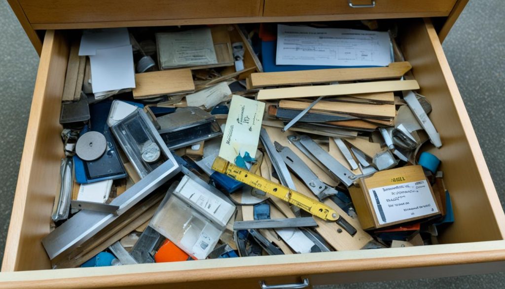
Prompt: From this photo, how wide is the yellow tape measure?
Response: 18 millimetres

Prompt: How far are the orange plastic object at pixel [170, 253] and the paper with text at pixel [332, 46] from each other?
Response: 427 millimetres

Prompt: Give the depth of the yellow tape measure relative to the camera.
Response: 965 millimetres

